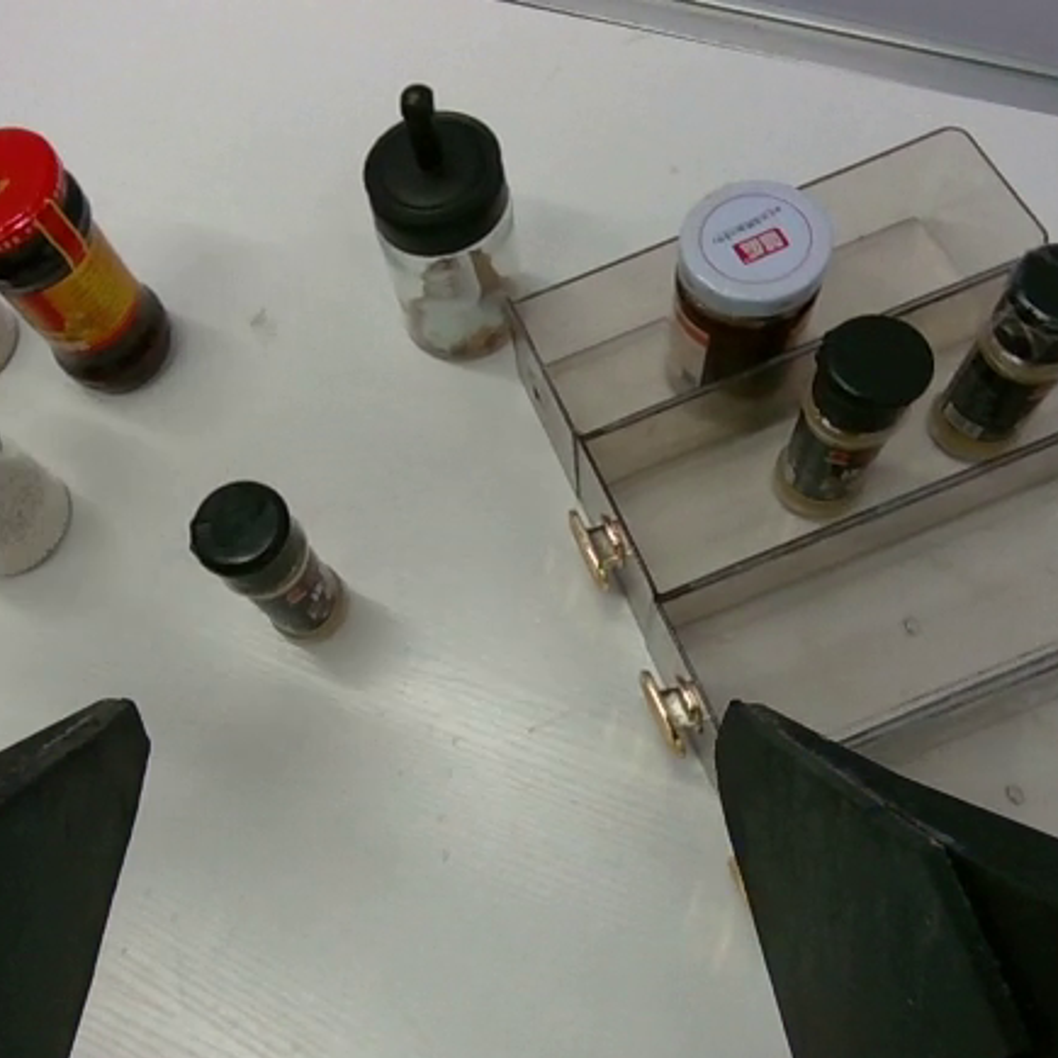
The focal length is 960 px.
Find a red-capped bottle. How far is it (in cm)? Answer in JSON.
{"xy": [44, 232], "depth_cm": 42.1}
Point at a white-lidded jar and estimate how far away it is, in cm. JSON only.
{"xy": [750, 256], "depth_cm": 38.6}
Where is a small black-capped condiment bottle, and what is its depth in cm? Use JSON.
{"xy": [263, 555], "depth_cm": 36.9}
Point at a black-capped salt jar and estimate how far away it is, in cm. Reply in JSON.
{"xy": [15, 516], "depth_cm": 47.6}
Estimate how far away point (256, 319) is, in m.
0.535
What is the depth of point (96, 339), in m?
0.488
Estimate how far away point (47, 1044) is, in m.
0.114
